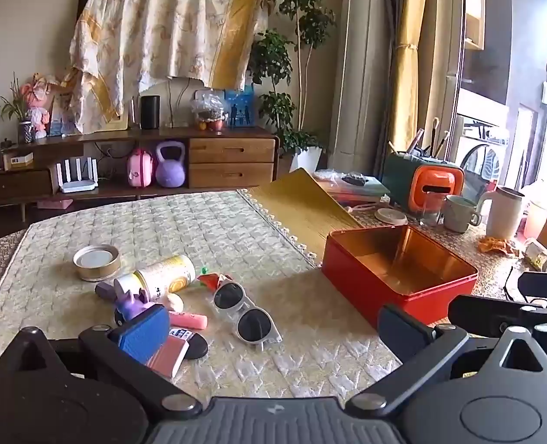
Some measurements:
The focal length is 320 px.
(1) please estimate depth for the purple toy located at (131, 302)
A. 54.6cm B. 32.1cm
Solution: B. 32.1cm
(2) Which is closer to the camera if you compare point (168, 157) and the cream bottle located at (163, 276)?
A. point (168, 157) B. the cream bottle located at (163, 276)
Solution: B. the cream bottle located at (163, 276)
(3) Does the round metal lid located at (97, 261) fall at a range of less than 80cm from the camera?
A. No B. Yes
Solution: B. Yes
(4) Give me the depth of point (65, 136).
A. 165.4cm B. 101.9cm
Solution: A. 165.4cm
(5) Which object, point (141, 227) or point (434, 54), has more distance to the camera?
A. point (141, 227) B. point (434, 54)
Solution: B. point (434, 54)
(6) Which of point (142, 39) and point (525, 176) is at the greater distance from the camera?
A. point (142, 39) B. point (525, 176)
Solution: B. point (525, 176)
